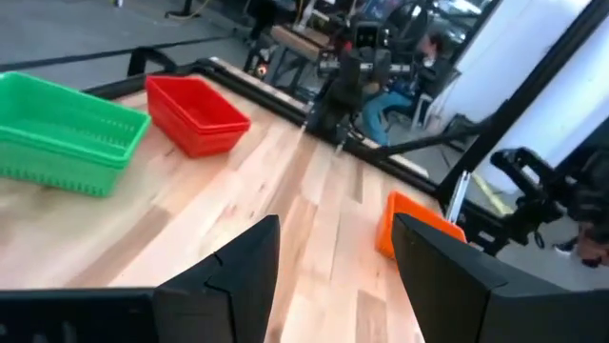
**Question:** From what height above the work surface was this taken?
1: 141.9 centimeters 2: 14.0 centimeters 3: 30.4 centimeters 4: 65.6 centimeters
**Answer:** 3

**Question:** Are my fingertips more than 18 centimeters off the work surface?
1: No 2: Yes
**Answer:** 2

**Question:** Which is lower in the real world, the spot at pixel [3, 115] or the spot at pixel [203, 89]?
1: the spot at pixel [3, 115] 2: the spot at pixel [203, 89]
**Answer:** 1

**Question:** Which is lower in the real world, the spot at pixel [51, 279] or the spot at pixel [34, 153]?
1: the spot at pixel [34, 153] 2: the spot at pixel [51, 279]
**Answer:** 2

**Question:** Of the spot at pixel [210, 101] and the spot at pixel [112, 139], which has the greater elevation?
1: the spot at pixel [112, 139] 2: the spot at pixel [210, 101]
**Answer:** 2

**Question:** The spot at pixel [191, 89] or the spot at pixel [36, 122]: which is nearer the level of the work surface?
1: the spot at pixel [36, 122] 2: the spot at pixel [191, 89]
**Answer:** 1

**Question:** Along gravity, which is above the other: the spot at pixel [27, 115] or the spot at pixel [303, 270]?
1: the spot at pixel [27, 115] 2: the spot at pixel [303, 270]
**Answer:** 1

